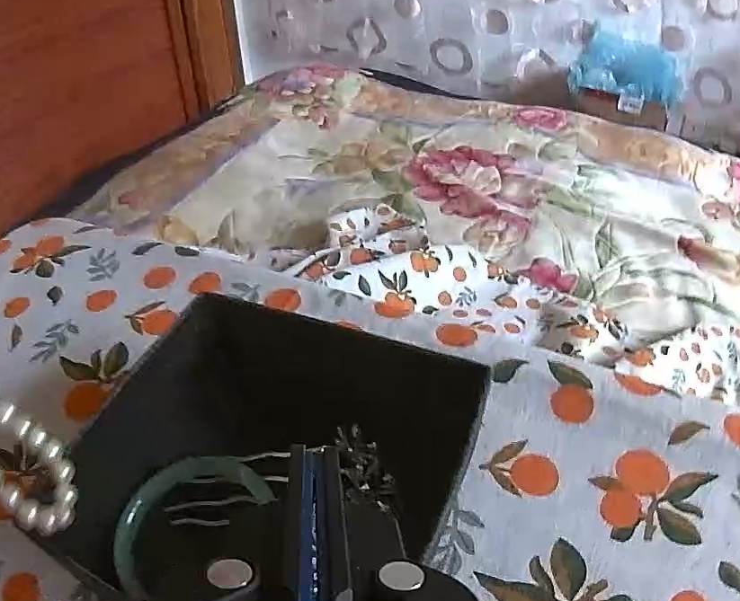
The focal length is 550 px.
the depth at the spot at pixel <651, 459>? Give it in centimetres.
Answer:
22.7 centimetres
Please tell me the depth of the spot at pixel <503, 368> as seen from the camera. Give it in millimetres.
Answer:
270 millimetres
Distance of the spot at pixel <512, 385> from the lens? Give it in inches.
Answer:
10.3 inches
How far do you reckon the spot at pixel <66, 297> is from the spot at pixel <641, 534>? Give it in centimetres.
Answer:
35.5 centimetres
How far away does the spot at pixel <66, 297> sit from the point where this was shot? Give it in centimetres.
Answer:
32.5 centimetres
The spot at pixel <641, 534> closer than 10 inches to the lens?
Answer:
Yes
